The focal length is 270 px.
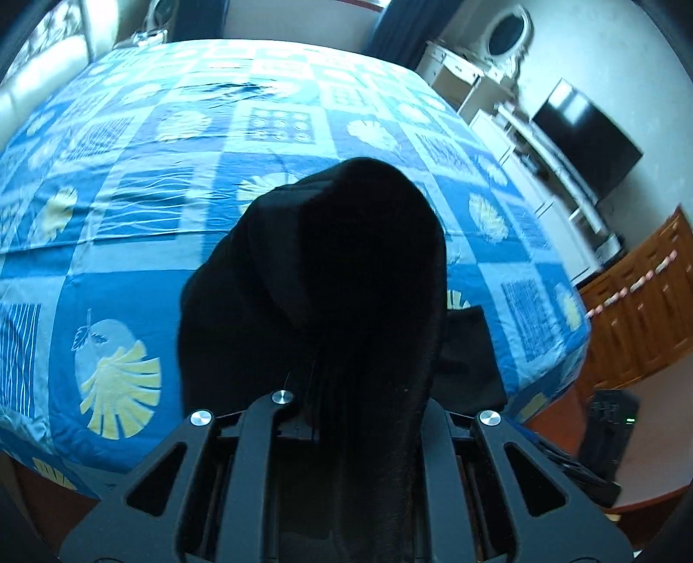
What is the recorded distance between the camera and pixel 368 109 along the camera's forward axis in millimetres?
660

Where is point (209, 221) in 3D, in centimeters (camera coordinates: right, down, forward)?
(-18.6, -8.0, 32.4)

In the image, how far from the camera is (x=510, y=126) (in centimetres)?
153.2

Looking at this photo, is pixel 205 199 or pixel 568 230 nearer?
pixel 205 199

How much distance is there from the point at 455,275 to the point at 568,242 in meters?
1.263

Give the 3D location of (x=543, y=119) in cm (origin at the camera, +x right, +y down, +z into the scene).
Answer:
(145.4, -118.7, 129.7)

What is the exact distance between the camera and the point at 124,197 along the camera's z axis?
0.296 metres

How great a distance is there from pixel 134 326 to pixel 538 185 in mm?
1909

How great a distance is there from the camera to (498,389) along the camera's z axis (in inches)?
11.59

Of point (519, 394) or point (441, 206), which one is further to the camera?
point (441, 206)

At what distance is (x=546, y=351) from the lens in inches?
15.61

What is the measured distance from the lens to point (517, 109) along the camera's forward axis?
1.490 metres

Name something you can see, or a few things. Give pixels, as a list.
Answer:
- dark TV (584,143)
- pants (338,277)

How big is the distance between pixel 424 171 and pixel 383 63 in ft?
3.767

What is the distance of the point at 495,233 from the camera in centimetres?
52.4

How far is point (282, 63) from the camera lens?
735mm

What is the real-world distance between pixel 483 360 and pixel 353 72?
1103 mm

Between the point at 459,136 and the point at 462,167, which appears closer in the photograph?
the point at 462,167
